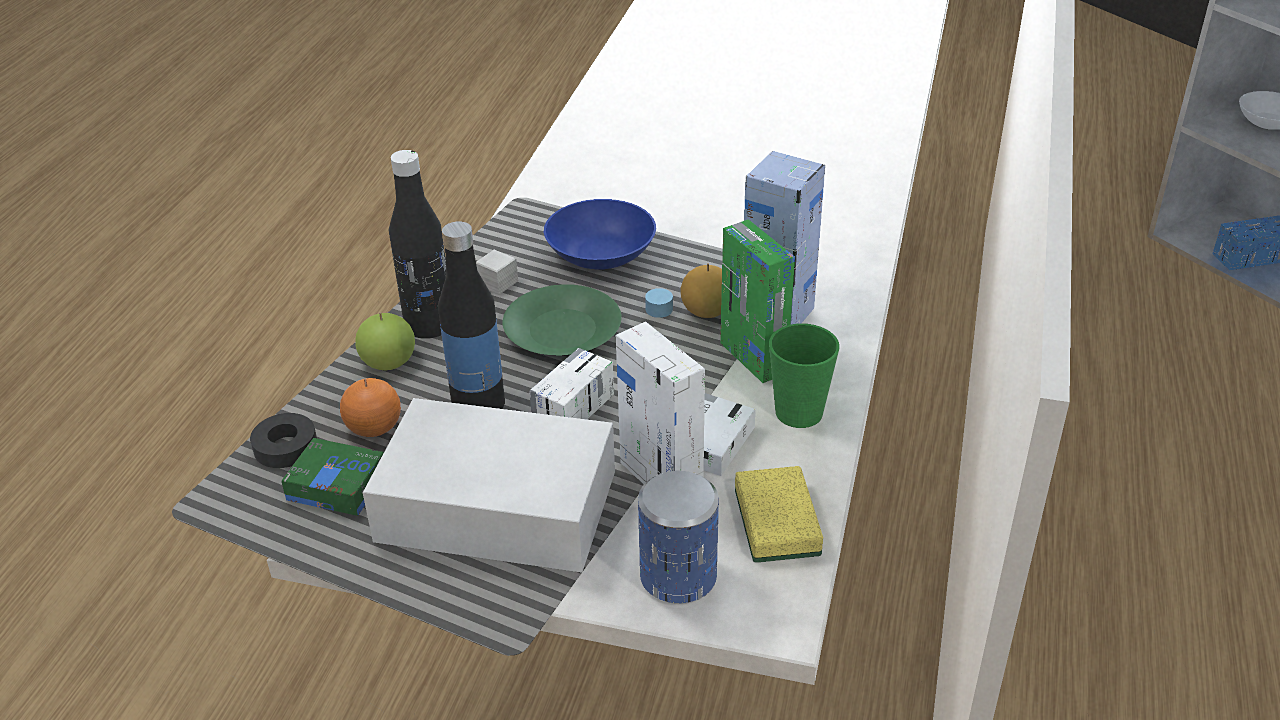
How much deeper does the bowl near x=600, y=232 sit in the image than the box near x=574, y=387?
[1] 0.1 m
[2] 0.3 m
2
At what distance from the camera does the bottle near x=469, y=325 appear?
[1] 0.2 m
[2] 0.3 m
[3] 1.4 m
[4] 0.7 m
3
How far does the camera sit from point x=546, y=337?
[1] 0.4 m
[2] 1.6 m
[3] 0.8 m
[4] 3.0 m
2
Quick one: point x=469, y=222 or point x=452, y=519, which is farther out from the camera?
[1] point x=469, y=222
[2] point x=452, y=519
1
